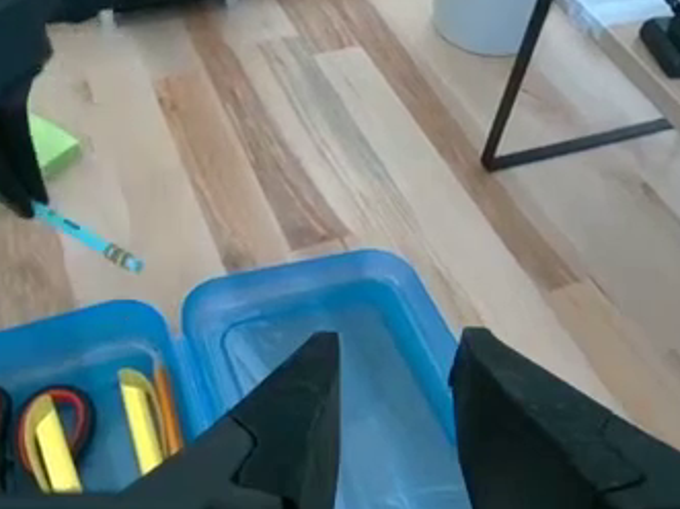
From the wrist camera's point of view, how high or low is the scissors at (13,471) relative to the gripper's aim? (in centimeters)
Down 15.4 cm

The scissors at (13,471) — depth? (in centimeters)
31.3 cm

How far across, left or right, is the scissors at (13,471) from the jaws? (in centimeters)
Left 16.1 cm

